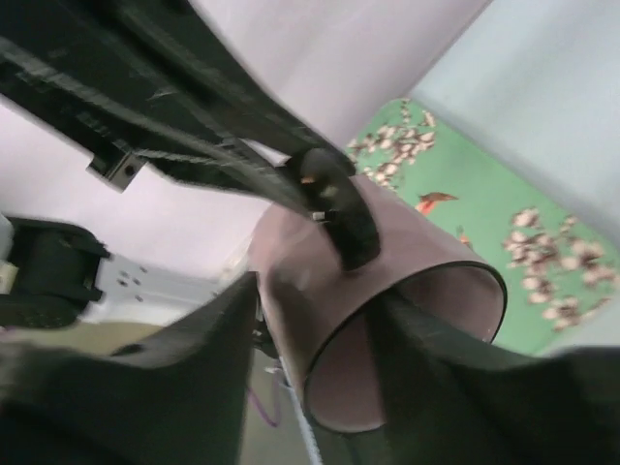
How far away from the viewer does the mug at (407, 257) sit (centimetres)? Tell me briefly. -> 12.3 cm.
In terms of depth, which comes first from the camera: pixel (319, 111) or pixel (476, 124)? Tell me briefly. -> Should be pixel (476, 124).
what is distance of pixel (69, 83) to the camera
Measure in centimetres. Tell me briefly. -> Approximately 10.2 cm.
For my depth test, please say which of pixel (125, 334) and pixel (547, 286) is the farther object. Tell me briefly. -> Pixel (125, 334), I'd say.
